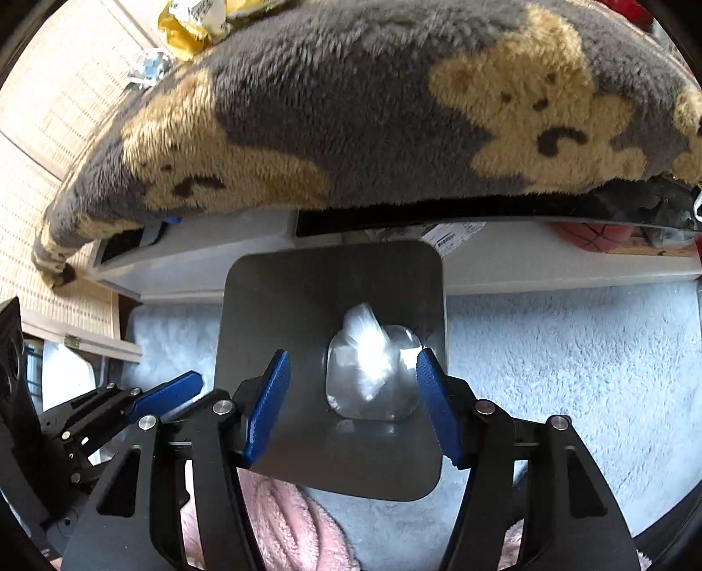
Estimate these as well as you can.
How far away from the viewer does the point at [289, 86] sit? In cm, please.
7.7 centimeters
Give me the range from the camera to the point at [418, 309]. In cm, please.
18.3 centimeters
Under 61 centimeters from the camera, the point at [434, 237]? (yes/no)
yes
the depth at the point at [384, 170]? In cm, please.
12.5 centimeters
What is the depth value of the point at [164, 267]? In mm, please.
334 millimeters
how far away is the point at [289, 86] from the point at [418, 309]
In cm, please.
15.5 centimeters
